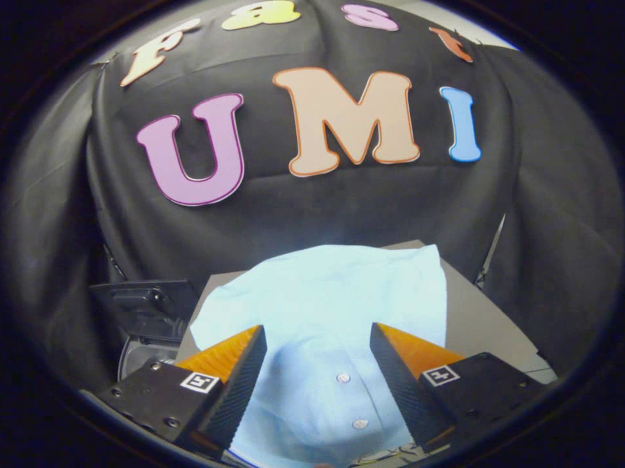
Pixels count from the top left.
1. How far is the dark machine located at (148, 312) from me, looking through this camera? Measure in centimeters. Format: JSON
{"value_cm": 34.1}
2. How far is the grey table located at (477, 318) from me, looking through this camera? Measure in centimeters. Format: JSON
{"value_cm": 16.0}
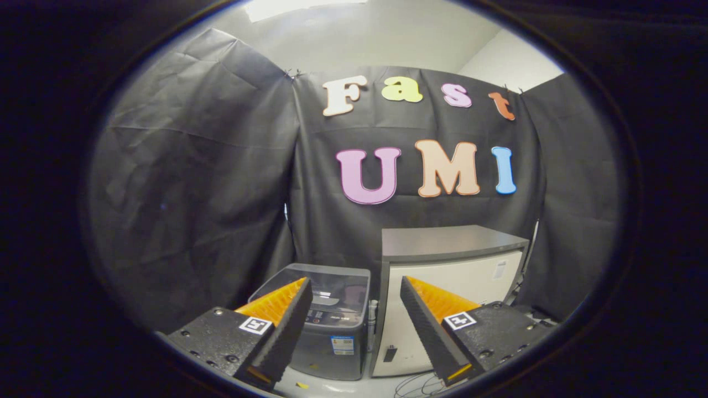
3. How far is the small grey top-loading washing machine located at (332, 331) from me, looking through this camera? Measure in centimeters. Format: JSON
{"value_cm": 33.1}
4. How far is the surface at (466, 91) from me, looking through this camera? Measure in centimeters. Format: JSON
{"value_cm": 71.6}
